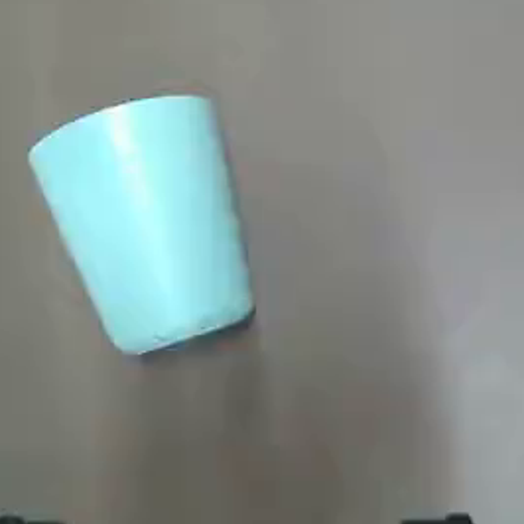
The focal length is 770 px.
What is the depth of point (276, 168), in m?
0.323
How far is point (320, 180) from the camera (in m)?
0.320
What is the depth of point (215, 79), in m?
0.332
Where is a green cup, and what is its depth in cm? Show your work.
Pixel: (146, 225)
Opposite edges: (111, 106), (193, 340)
Apparent size = √((193 − 111)² + (340 − 106)²) = 248 px
True size ≈ 8.8 cm
Distance = focal length × true size ÷ apparent size = 770 × 8.8 ÷ 248 = 27.3 cm
